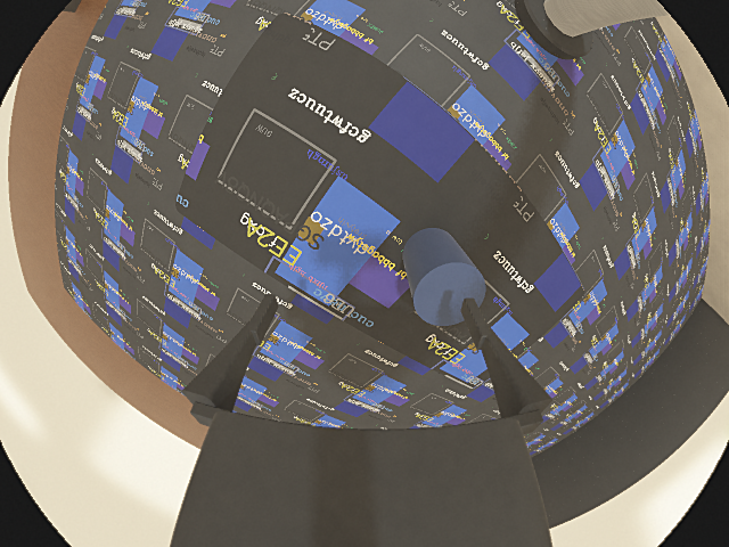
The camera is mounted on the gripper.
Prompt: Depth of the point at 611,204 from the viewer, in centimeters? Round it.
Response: about 19 cm

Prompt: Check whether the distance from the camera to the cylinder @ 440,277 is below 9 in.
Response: yes

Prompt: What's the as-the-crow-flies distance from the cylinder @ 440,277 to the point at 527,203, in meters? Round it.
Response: about 0.14 m

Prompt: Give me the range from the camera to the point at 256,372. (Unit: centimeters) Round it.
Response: about 33 cm

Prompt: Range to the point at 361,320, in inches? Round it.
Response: about 11 in

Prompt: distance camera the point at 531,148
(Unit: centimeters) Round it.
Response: about 18 cm

